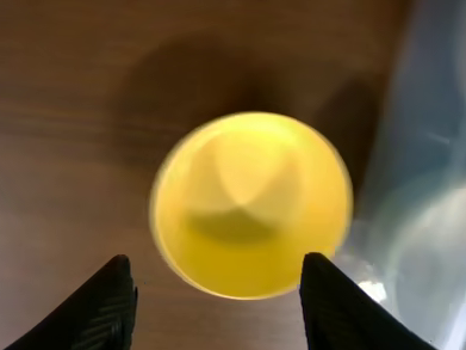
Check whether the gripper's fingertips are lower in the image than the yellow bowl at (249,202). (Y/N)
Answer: Y
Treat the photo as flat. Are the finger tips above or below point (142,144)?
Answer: below
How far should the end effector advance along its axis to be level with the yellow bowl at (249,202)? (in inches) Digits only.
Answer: 6.2
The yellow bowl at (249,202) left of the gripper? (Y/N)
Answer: N
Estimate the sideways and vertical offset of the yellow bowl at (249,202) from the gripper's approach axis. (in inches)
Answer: right by 0.8; down by 3.6
